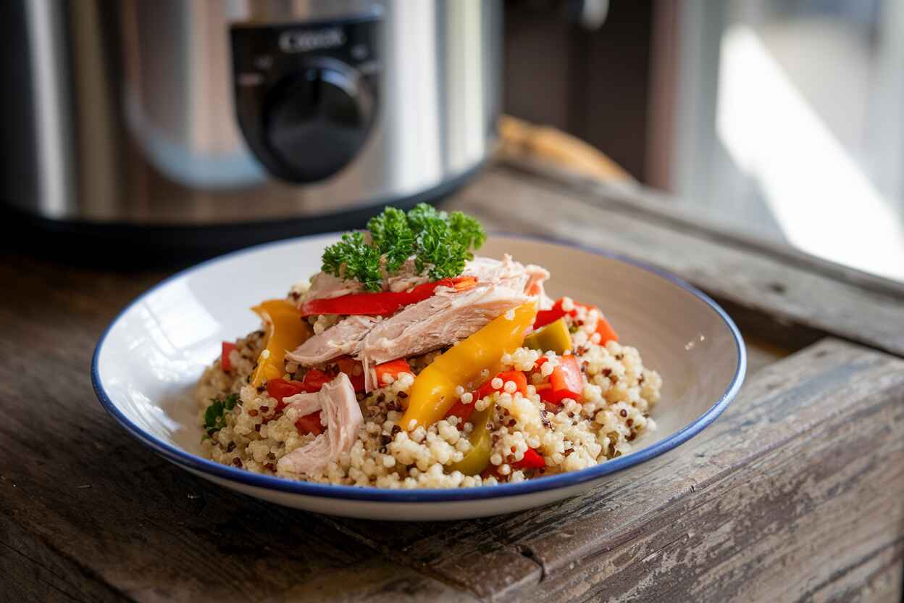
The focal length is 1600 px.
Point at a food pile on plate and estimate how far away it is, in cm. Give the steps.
Location: (423, 369)
Endpoints: (203, 377), (651, 369)
Size in pixels = √((651 - 203)² + (377 - 369)²) = 448 px
True size ≈ 15.2 cm
Distance from the camera = focal length · true size / size in pixels = 1600 · 15.2 / 448 = 54.3 cm
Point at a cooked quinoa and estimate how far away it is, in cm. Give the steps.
Location: (444, 439)
Endpoints: (201, 421), (657, 399)
Size in pixels = √((657 - 201)² + (421 - 399)²) = 457 px
True size ≈ 15.1 cm
Distance from the camera = focal length · true size / size in pixels = 1600 · 15.1 / 457 = 52.9 cm
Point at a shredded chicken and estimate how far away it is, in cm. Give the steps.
Location: (423, 315)
Endpoints: (285, 355), (547, 276)
Size in pixels = √((547 - 285)² + (355 - 276)²) = 274 px
True size ≈ 9.3 cm
Distance from the camera = focal length · true size / size in pixels = 1600 · 9.3 / 274 = 54.3 cm
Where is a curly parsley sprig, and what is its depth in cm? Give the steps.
Location: (402, 243)
Endpoints: (323, 262), (484, 233)
Size in pixels = √((484 - 323)² + (262 - 233)²) = 164 px
True size ≈ 5.7 cm
Distance from the camera = focal length · true size / size in pixels = 1600 · 5.7 / 164 = 55.6 cm
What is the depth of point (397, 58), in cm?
75.1
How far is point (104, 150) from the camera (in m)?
0.723
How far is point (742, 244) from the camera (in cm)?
78.7
